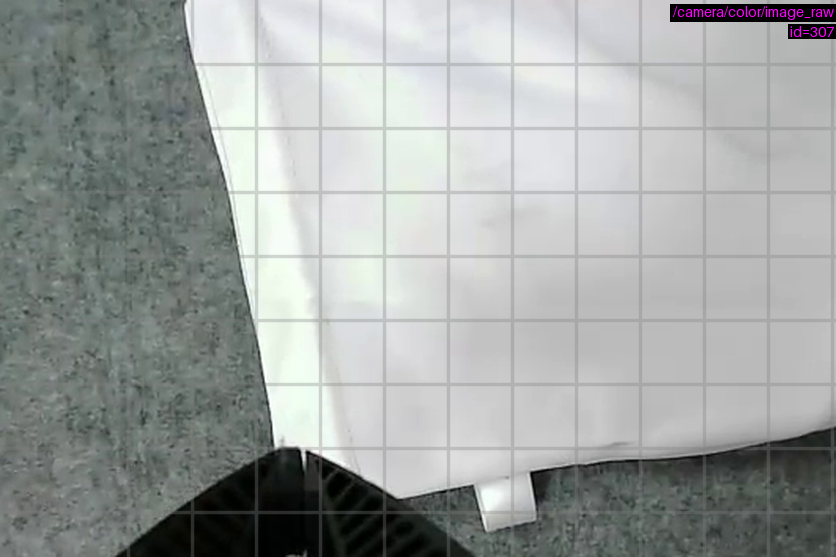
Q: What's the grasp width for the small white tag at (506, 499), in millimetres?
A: 15 millimeters
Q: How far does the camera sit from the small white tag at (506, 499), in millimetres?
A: 194 millimeters
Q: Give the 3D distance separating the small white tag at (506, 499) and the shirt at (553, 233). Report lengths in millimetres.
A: 73 millimeters
